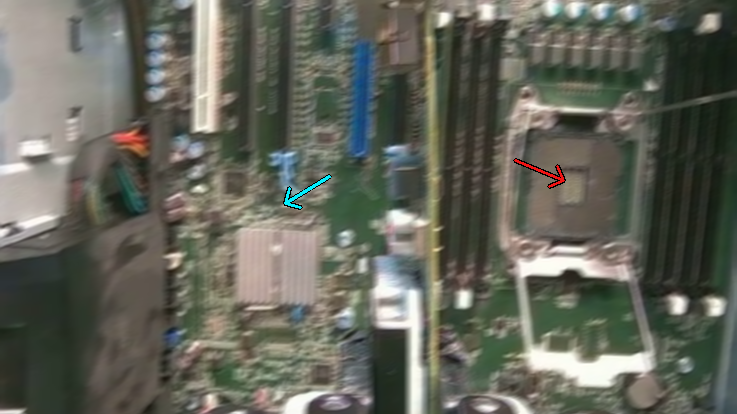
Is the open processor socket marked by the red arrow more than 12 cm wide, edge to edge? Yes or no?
no
